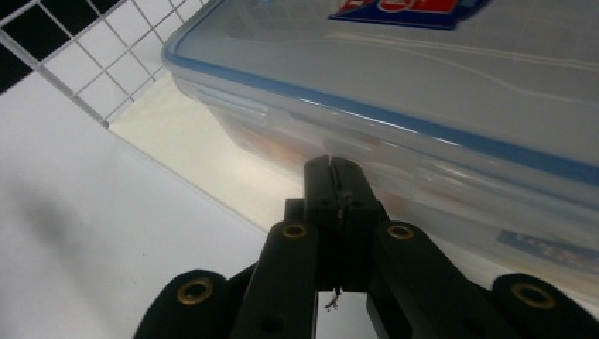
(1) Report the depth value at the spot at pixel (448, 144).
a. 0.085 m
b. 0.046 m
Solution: a. 0.085 m
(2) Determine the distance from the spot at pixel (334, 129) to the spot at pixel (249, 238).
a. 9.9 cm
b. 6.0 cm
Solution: a. 9.9 cm
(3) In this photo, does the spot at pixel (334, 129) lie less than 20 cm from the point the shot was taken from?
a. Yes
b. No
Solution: a. Yes
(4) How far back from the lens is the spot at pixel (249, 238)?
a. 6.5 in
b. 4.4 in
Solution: a. 6.5 in
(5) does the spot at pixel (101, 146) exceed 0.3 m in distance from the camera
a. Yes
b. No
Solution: b. No
